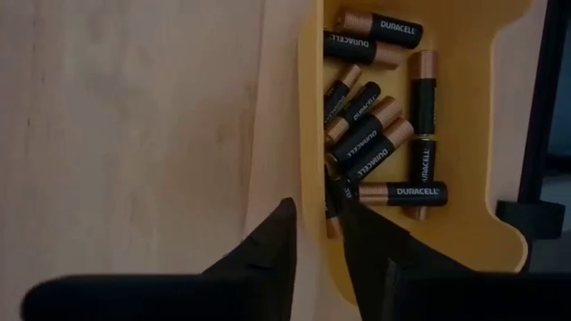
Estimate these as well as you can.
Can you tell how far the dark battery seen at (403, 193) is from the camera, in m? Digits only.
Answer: 0.160
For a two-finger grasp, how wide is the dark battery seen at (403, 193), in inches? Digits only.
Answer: 0.5
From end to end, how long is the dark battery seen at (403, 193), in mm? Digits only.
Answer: 51
